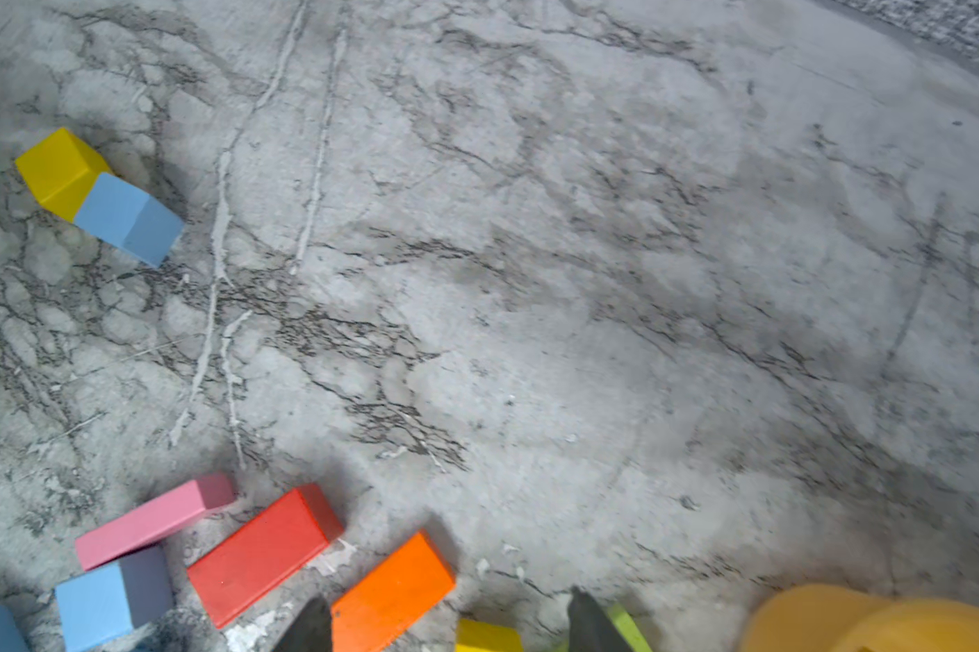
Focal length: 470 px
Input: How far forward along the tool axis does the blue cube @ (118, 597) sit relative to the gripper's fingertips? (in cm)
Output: 7.7
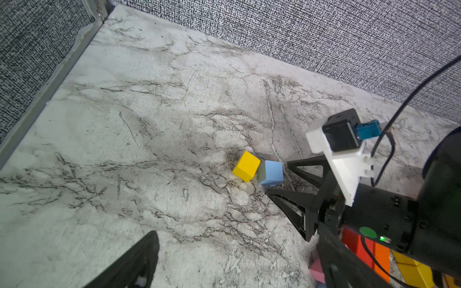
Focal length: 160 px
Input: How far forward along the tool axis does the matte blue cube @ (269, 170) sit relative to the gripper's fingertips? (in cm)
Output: 13.9
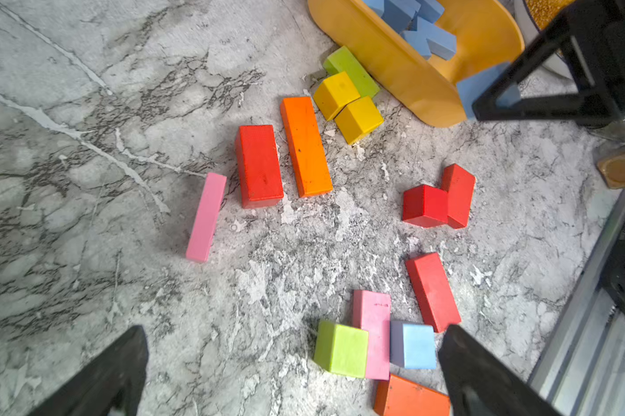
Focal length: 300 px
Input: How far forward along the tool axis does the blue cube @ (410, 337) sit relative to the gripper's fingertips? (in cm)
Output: 8.7
